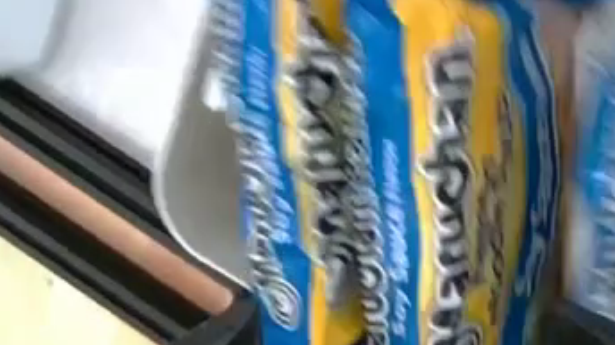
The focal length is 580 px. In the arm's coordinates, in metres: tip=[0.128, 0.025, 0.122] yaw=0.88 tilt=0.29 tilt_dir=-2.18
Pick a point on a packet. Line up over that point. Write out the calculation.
Packet: at (451, 81)
Where the gripper would land: (439, 257)
Offset right in the image ≈ 0.000 m
Offset up in the image ≈ 0.041 m
Image right, in the arm's axes = (cos(yaw), sin(yaw)) = (cos(0.88), sin(0.88)) = (0.637, 0.771)
Image up, in the arm's axes = (-sin(yaw), cos(yaw)) = (-0.771, 0.637)
Move = offset right × image right + offset up × image up = 0.000 × (0.637, 0.771) + 0.041 × (-0.771, 0.637) = (-0.032, 0.026) m
Target = tip + move = (0.128, 0.025) + (-0.032, 0.026) = (0.096, 0.051) m
Length of the move = √((-0.032)² + 0.026²) = 0.041 m
Lined up before the move (within 0.02 m)? 0.041 ≥ 0.02, so no
